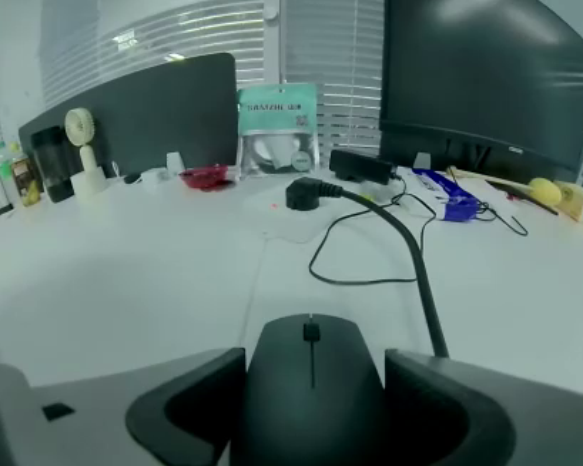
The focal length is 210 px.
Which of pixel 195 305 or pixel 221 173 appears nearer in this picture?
pixel 195 305

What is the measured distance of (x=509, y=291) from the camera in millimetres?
132

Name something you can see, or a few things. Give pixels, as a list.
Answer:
- computer mouse (308,455)

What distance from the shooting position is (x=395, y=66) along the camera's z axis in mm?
258

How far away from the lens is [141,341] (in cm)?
11.9

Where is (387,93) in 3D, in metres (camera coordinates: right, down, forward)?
(0.141, -0.216, 0.280)

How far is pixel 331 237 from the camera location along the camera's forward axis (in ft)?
0.725

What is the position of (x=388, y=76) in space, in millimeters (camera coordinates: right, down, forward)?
(140, -239, 267)

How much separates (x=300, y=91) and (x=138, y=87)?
353 mm

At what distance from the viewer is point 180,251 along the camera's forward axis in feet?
0.688

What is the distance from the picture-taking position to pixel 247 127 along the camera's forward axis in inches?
16.35

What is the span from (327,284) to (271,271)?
4.8 cm

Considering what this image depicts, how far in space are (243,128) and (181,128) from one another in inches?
5.60

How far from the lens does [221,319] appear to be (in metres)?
0.136

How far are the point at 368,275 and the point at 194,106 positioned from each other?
18.39 inches

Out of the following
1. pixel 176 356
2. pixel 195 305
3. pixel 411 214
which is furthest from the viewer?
pixel 411 214

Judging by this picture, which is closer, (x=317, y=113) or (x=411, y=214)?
(x=411, y=214)

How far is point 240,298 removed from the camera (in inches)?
6.01
